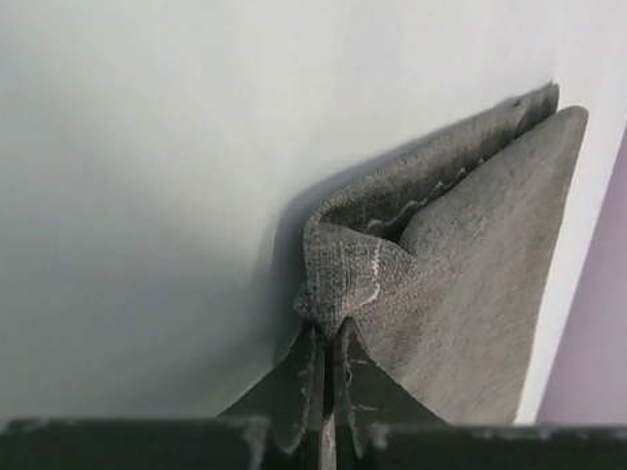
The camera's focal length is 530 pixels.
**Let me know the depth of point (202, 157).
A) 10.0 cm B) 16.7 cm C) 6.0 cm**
A

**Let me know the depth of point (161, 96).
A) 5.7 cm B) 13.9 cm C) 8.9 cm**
C

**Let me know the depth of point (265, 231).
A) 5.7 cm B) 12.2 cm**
B

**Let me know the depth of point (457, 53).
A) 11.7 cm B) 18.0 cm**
B

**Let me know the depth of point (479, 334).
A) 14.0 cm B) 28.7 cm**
B

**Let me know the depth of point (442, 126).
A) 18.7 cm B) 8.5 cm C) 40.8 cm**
A

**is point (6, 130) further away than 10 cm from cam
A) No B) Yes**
A

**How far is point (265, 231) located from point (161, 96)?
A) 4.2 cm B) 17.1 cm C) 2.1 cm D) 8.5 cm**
A

